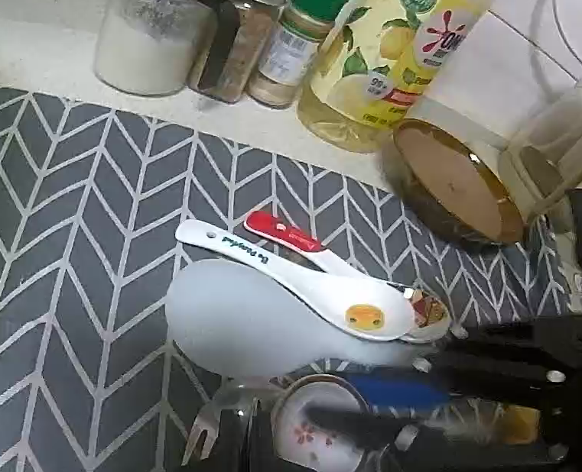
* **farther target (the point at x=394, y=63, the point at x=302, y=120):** The point at x=302, y=120.
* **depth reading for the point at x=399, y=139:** 0.38 meters.
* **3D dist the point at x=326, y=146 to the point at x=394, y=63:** 0.09 meters.
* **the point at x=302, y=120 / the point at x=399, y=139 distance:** 0.08 meters.
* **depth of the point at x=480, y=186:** 0.42 meters.
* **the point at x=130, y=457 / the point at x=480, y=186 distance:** 0.37 meters.
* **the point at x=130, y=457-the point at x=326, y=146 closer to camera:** The point at x=130, y=457.
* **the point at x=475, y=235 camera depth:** 0.34 meters.
